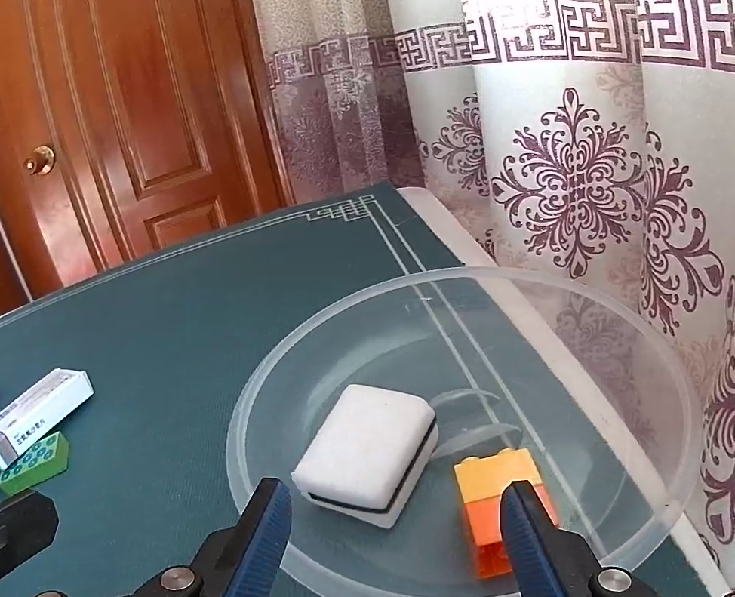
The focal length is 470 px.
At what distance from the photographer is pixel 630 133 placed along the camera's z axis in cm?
28.4

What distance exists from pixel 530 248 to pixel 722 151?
0.622 feet

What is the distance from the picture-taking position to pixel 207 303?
0.41 metres

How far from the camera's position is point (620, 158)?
0.30 meters

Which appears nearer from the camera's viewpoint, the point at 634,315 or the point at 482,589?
the point at 482,589

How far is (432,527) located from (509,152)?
24.9 centimetres

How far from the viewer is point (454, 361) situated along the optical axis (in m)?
0.28

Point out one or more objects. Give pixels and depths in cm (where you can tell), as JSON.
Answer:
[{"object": "white sponge block", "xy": [370, 452], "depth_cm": 19.0}, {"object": "orange-yellow brick", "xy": [494, 497]}, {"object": "green studded brick", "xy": [34, 460], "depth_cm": 25.0}, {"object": "white medicine box", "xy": [34, 414], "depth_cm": 26.9}, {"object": "clear plastic bowl", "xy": [656, 520]}]

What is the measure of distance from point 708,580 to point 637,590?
0.12m

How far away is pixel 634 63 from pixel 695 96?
13.1 cm

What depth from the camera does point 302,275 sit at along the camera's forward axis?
42.4 centimetres

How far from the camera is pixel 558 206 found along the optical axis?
1.018 feet

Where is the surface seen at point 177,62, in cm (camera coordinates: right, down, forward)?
(-42.8, -54.6, 89.3)

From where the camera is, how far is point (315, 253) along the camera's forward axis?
0.46 m

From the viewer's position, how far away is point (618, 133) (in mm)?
291

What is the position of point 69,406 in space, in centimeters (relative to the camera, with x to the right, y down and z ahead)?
(-23.1, 7.3, 29.7)

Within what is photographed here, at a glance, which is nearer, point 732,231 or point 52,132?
point 732,231

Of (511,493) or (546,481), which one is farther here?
(546,481)
